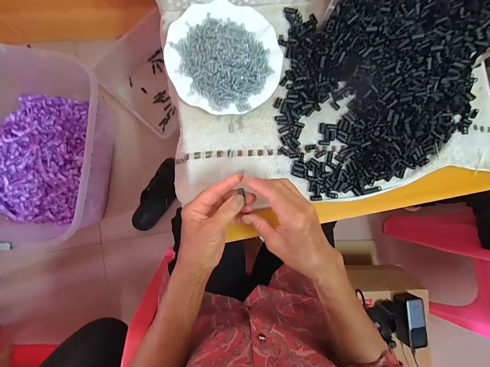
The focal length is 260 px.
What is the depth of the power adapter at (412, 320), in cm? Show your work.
Opposite edges: (406, 292), (413, 349)
Real span ≈ 16.0 cm
Span in pixels = √((413 - 406)² + (349 - 292)²) = 57 px
Depth = focal length · real span / span in pixels = 260 · 16.0 / 57 = 73.0 cm
